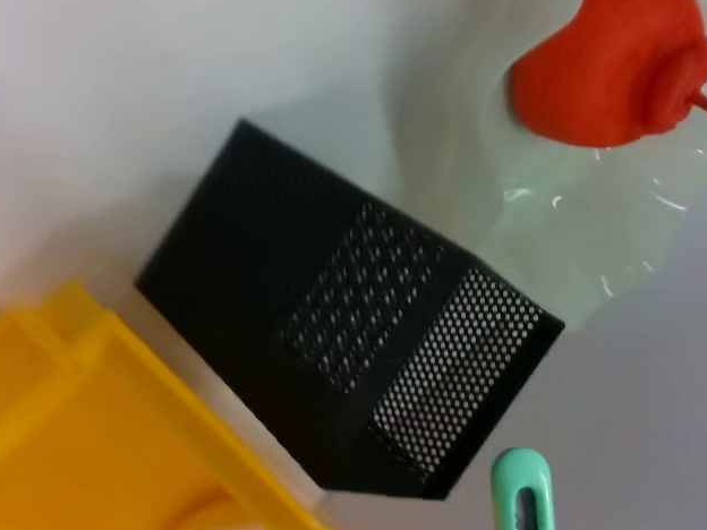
What is the distance between the camera and point (458, 118)? No need to be exact.
277 millimetres

depth from camera for point (122, 411)
No need to be exact.
263 millimetres

depth check: point (244, 393) vs point (342, 494), which is farther
point (342, 494)

Looking at this photo, would you say point (663, 27) is nearer to the camera than point (403, 234)?
no

How far is point (122, 411) away from point (342, 494)? No need to be exact.
173 millimetres

How far away does point (326, 240) sit from the point where this was shot? No need to be exact.
195 millimetres

